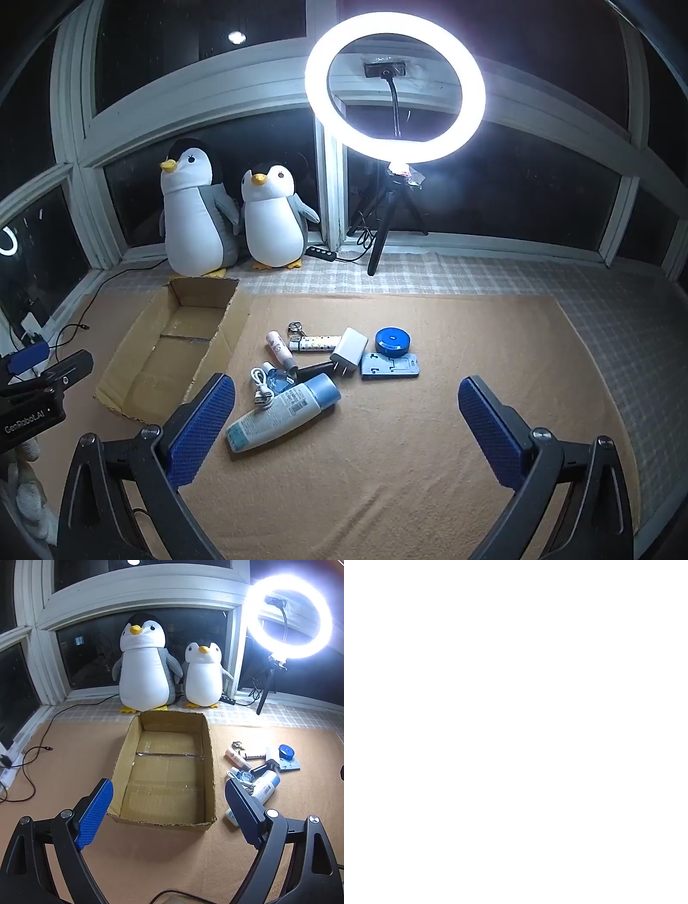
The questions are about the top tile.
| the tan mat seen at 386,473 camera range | 23.9 cm. |
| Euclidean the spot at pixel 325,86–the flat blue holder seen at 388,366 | 41.7 cm. |
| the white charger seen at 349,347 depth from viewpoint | 34.3 cm. |
